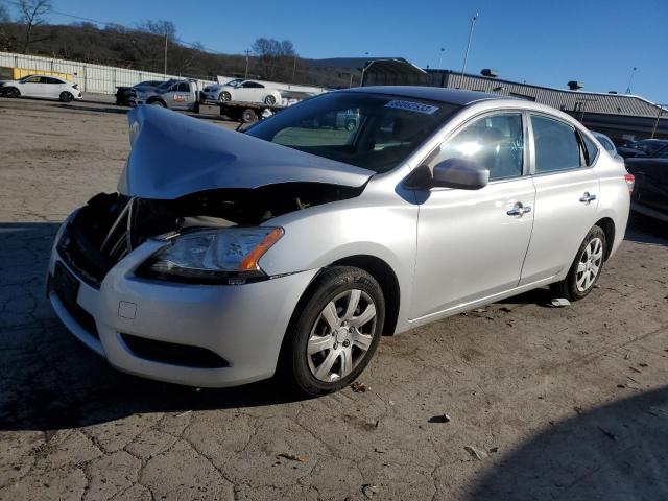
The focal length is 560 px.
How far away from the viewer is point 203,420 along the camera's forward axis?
2.75m

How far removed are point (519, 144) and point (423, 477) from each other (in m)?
2.52

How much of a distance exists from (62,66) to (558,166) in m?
54.2

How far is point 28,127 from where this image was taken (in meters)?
14.9

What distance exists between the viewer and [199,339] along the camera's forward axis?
8.27 feet

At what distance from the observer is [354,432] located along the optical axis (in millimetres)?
2785

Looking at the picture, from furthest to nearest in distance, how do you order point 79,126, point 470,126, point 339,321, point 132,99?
1. point 132,99
2. point 79,126
3. point 470,126
4. point 339,321

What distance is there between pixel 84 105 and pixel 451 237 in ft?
101

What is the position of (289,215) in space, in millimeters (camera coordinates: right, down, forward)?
(-216, -170, 2723)

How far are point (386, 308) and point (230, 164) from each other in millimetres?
1239

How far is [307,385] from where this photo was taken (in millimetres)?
2900

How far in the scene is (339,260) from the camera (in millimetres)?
2877

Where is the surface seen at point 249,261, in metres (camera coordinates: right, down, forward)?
(-0.38, 0.05, 2.55)

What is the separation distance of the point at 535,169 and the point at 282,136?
6.17 feet

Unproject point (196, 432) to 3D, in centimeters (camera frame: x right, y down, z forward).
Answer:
(-65, 86, 264)

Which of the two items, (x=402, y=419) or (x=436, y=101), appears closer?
(x=402, y=419)

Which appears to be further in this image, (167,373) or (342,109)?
(342,109)

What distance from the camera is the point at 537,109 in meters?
4.33

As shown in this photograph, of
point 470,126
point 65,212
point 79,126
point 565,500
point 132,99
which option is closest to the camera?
point 565,500

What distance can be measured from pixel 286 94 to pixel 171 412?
3320 centimetres

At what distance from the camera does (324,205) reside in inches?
113

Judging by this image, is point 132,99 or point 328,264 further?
point 132,99

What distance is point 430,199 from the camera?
328 cm
